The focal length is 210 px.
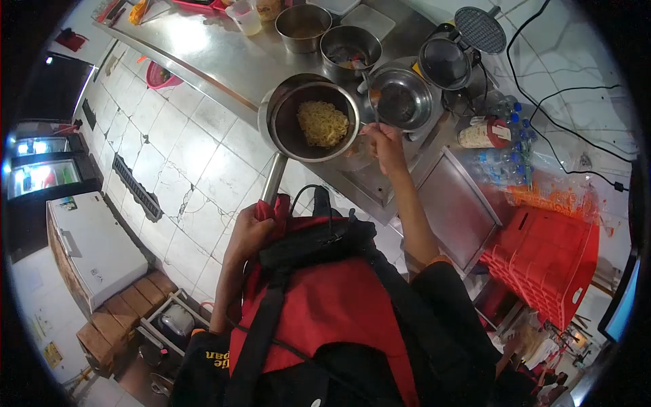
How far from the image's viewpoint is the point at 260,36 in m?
0.509

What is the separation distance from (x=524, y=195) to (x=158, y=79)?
2.251 meters

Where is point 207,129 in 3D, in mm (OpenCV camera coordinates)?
(-911, -602, 1329)

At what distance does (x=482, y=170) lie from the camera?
1.990 ft

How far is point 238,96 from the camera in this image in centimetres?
54.9

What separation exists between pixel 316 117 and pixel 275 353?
1.451 ft

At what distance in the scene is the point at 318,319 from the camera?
20.1 cm

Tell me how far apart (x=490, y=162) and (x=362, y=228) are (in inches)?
21.20

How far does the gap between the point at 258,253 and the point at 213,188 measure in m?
1.287

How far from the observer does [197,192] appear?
140.6 cm

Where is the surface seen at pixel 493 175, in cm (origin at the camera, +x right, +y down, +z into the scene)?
(60.9, -11.6, 57.3)

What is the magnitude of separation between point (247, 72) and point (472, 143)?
2.479ft

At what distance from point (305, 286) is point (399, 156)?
0.951 ft

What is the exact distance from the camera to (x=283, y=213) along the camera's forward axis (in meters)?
0.436

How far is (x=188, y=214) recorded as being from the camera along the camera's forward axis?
1443mm

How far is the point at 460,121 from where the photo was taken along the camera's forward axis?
0.570 meters

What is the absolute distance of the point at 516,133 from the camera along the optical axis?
0.420 meters

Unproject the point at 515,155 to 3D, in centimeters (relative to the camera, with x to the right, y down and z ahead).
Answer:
(57.2, -15.7, 42.3)
